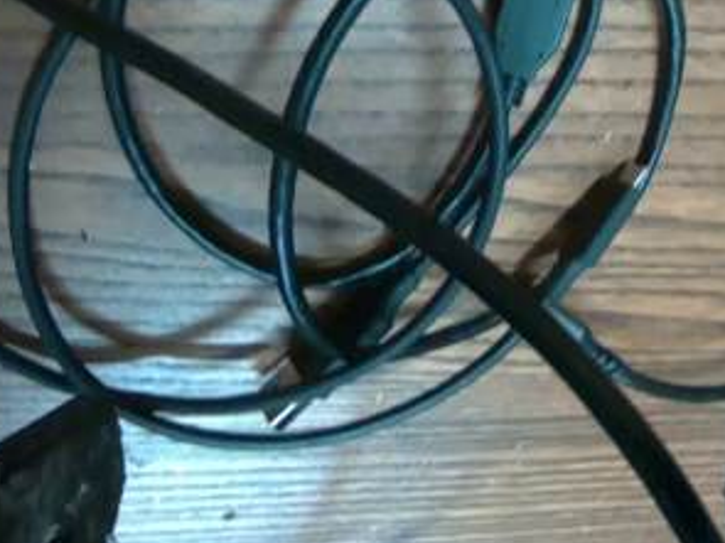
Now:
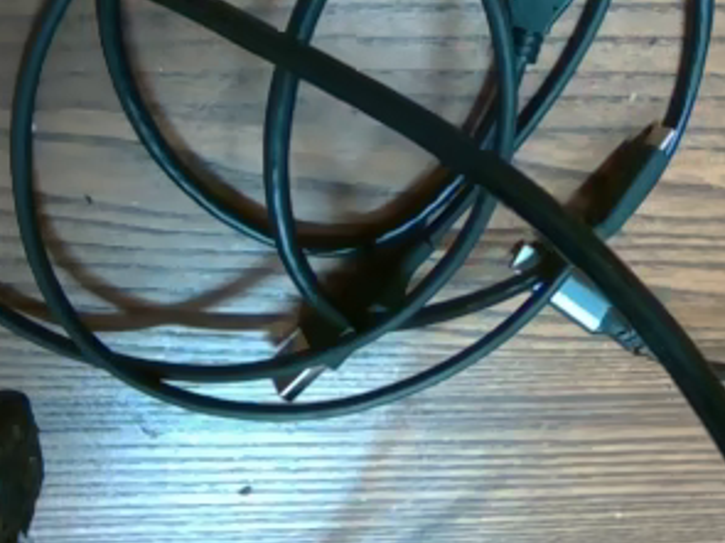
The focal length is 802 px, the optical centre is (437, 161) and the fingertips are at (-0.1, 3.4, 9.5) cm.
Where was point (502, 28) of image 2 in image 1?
[495, 77]
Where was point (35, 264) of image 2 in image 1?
[31, 301]
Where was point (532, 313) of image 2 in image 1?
[515, 340]
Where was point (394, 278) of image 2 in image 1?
[383, 309]
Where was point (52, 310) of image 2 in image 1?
[46, 345]
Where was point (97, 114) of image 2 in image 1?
[95, 153]
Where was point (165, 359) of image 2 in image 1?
[155, 391]
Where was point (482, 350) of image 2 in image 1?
[469, 376]
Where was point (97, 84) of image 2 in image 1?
[96, 125]
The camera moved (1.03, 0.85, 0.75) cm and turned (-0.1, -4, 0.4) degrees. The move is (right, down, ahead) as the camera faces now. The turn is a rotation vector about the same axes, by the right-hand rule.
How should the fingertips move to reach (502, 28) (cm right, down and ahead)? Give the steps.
Match in image 1: (495, 77)
Lens distortion: small
Corrected for the turn = (495, 77) rotated by (0.1, 4, -0.4) degrees = (551, 74)
Shift in x = 551 - 502 = 49 px
Pixels from centre = 551 - 437 = 114 px
Depth = (focal length * move right - pixels from centre * move ahead) / shift = (802 * 1.03 - 114 * 0.75) / 49 = (826.06 - 85.5) / 49 = 740.56 / 49 = 15.1 cm
Right of the camera = (x - centre x) * depth / focal length = (502 - 437) * 15.1 / 802 = 1.2 cm
Down from the camera = (y - centre y) * depth / focal length = (28 - 161) * 15.1 / 802 = -2.5 cm
From the fingertips = (right, down, depth) - fingertips = (1.2, -2.5, 15.1) - (-0.1, 3.4, 9.5) = (1.3, -5.9, 5.6) cm
Is that point where the fingertips would close? no
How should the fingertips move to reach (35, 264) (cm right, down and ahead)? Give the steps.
Match in image 1: (31, 301)
Lens distortion: small
Corrected for the turn = (31, 301) rotated by (0.1, 4, -0.4) degrees = (100, 298)
Shift in x = 100 - 35 = 65 px
Pixels from centre = 100 - 437 = -337 px
Depth = (focal length * move right - pixels from centre * move ahead) / shift = (802 * 1.03 - (-337) * 0.75) / 65 = (826.06 - (-252.75)) / 65 = 1078.81 / 65 = 16.6 cm
Right of the camera = (x - centre x) * depth / focal length = (35 - 437) * 16.6 / 802 = -8.3 cm
Down from the camera = (y - centre y) * depth / focal length = (264 - 161) * 16.6 / 802 = 2.1 cm
From the fingertips = (right, down, depth) - fingertips = (-8.3, 2.1, 16.6) - (-0.1, 3.4, 9.5) = (-8.2, -1.3, 7.1) cm
Is that point where the fingertips would close? no
